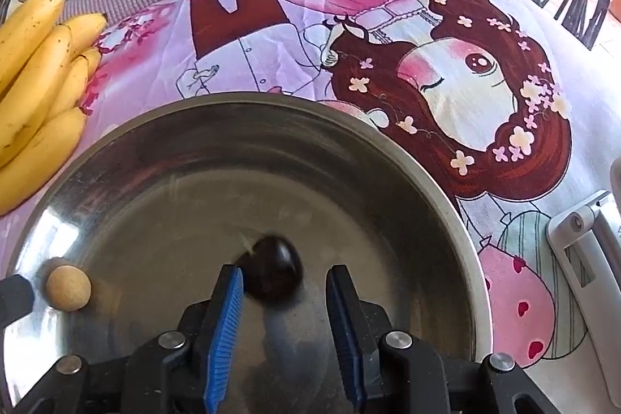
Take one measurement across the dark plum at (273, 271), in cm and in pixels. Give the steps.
Physical span ≈ 2.7 cm
Edges: (251, 248), (294, 294)
Span in the image = √((294 - 251)² + (294 - 248)²) = 63 px
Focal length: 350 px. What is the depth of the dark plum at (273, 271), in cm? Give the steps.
Distance from the camera = focal length × physical span / span in the image = 350 × 2.7 / 63 = 15.0 cm
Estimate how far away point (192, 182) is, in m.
0.192
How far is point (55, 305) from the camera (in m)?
0.156
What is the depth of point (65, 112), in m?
0.236
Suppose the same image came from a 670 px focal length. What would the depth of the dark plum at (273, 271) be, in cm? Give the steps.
Distance from the camera = focal length × physical span / span in the image = 670 × 2.7 / 63 = 28.7 cm
